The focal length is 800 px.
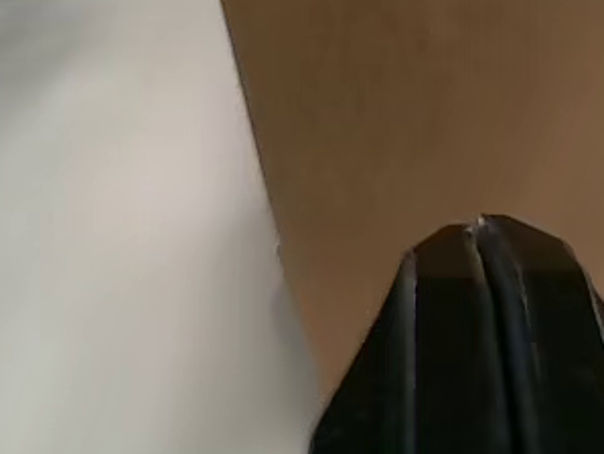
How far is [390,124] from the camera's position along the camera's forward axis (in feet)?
0.33

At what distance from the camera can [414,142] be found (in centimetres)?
10.2

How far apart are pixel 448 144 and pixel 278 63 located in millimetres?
24

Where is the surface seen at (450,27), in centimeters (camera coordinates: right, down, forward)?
(1.7, -2.4, 9.2)

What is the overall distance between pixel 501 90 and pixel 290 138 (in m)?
0.03

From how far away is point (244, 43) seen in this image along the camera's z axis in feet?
0.32

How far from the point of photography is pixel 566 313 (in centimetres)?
6.9

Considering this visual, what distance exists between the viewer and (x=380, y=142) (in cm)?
10.3

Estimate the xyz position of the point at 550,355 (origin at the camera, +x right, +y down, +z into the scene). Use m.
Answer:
(0.020, 0.011, 0.065)

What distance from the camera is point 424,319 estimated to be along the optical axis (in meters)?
0.07

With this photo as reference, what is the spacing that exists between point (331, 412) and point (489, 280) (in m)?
0.02

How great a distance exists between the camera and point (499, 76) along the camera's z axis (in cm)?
9.5

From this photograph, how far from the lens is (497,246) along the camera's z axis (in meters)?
0.08

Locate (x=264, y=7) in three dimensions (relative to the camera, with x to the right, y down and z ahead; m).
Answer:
(-0.004, -0.025, 0.093)

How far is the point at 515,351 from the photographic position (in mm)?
66
